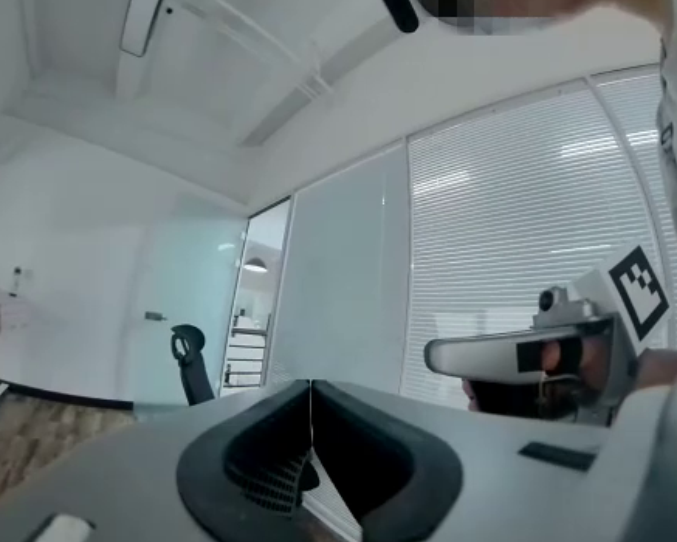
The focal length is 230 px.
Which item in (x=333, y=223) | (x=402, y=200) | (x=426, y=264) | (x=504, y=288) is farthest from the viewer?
(x=333, y=223)

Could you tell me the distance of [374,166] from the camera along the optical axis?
1.508 meters

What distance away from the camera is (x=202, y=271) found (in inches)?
88.94

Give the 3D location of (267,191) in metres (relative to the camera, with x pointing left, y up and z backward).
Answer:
(0.777, 0.894, -2.430)

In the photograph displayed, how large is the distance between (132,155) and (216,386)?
2.730 meters

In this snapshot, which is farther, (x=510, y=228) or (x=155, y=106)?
(x=155, y=106)

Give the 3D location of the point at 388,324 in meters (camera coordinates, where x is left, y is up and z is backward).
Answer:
(-0.261, -0.278, -1.208)

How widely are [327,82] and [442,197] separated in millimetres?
1885

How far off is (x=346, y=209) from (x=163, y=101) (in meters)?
2.666

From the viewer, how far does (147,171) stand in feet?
6.048

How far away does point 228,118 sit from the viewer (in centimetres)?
247.1

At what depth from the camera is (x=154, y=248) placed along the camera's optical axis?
189.7 cm

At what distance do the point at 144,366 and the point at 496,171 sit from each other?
309.5 cm

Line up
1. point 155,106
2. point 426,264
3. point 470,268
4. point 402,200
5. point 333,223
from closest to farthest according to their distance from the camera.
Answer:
point 470,268
point 426,264
point 402,200
point 333,223
point 155,106

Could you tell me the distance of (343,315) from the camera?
1411mm

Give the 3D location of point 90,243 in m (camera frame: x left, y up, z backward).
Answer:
(2.250, 0.247, -1.438)

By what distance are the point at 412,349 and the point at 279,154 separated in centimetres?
241.5

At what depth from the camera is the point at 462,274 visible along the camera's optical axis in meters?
1.025

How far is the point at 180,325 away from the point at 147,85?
9.418 feet

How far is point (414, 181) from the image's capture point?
1.283 meters

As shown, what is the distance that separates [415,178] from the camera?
128.1cm

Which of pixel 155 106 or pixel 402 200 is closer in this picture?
pixel 402 200

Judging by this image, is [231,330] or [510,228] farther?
[231,330]
